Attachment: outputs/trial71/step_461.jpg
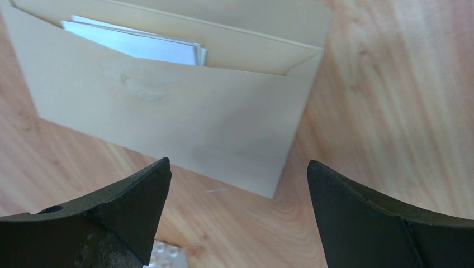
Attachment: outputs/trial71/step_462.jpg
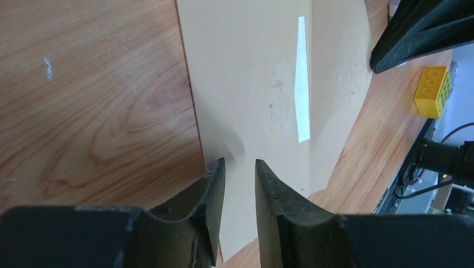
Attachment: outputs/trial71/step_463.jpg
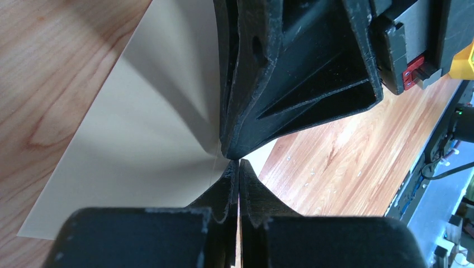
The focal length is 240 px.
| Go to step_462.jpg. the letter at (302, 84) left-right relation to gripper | right |
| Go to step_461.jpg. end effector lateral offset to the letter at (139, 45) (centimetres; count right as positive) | -6.3 |
